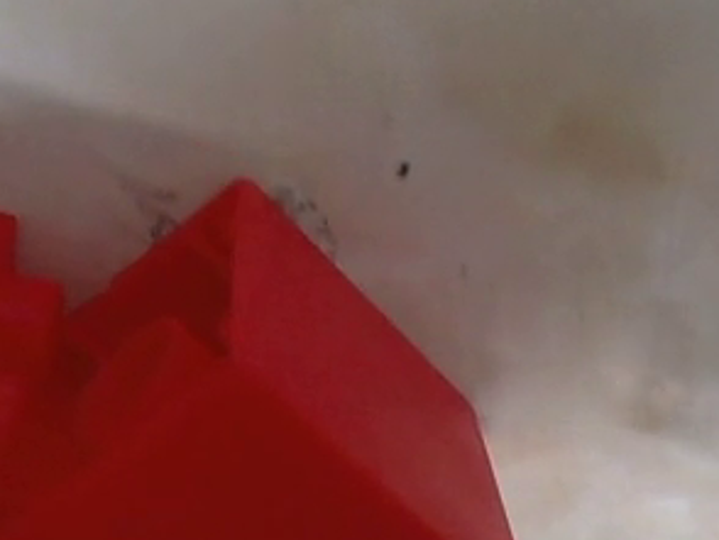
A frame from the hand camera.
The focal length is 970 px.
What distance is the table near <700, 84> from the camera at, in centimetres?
Around 9.2 centimetres.
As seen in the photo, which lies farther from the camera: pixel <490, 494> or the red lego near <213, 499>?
It would be pixel <490, 494>.
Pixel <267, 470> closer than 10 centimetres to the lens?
Yes.
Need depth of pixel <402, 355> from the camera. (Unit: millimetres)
Maybe 98 millimetres.
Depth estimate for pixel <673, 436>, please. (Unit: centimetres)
Estimated at 11.2 centimetres.
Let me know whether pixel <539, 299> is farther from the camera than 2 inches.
Yes.
